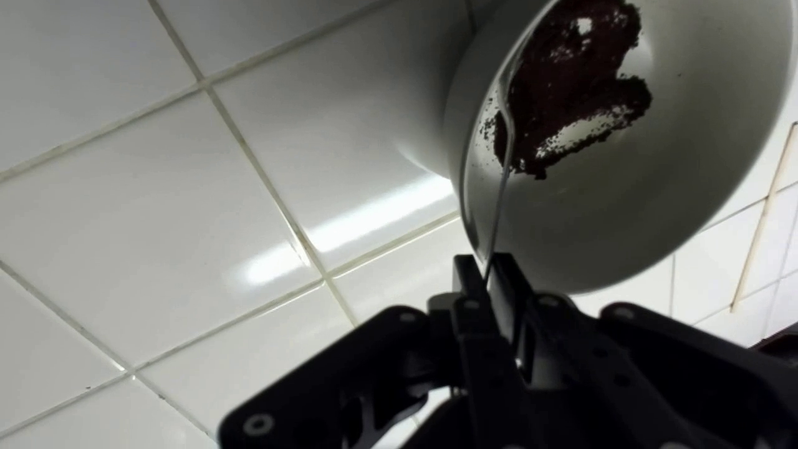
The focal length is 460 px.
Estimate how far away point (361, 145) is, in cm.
21.6
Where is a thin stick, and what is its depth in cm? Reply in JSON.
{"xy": [765, 207], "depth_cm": 33.7}
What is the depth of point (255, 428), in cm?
8.4
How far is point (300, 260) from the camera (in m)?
0.241
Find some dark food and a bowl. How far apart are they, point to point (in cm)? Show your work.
Dark food: at (569, 89), depth ≈ 21.7 cm
Bowl: at (594, 222), depth ≈ 23.6 cm
Difference across the image ≈ 6.6 cm
Depth difference = 23.6 − 21.7 = 1.9 cm
Distance = √(difference across the image² + depth difference²) = √(6.6² + 1.9²) = 6.9 cm
